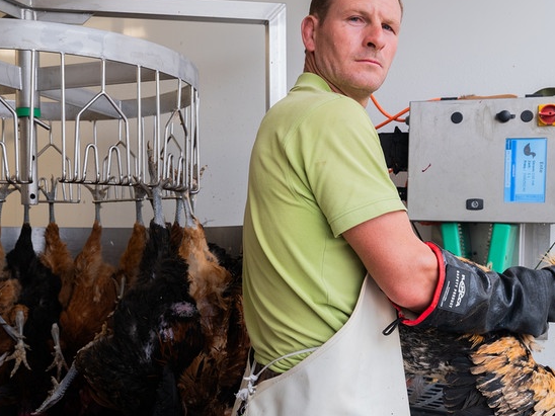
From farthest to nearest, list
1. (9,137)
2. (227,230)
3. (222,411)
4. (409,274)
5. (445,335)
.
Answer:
(9,137), (227,230), (222,411), (445,335), (409,274)

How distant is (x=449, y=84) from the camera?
2.25m

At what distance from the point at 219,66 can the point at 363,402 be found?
6.25 ft

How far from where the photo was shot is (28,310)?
67.7 inches

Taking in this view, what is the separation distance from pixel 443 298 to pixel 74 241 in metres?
1.42

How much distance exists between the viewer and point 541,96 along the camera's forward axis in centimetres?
174

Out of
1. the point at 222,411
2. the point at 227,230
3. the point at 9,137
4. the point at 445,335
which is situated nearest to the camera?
the point at 445,335

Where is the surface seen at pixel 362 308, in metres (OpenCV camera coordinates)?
(0.14, 0.17, 1.05)

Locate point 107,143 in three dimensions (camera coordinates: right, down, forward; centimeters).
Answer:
(-77, -29, 292)

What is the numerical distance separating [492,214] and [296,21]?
1142mm

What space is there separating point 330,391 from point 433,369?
35cm

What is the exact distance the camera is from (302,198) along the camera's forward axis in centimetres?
107

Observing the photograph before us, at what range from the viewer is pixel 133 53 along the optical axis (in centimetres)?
133

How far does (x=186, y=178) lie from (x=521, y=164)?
35.6 inches

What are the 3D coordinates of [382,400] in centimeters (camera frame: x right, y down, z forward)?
(18, 33, 108)

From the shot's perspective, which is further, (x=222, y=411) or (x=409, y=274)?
(x=222, y=411)

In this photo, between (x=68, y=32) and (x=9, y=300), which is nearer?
(x=68, y=32)

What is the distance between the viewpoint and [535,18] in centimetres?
214

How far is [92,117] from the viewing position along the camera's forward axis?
2.24m

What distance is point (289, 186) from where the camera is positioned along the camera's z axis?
42.4 inches

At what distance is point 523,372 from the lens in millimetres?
1162

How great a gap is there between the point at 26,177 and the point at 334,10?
2.23ft

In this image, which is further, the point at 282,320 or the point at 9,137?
the point at 9,137
